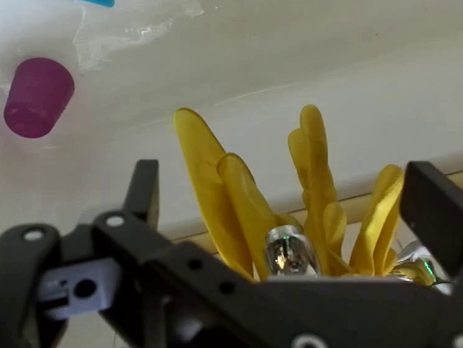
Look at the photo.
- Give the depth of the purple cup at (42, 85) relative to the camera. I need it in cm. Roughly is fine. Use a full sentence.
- The purple cup at (42, 85) sits 55 centimeters from the camera.
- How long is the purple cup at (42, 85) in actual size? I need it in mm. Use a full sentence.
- Judging from the image, the purple cup at (42, 85) is about 105 millimeters long.
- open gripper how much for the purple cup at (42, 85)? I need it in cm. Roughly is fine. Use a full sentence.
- Measured across, the purple cup at (42, 85) comes to 7 centimeters.
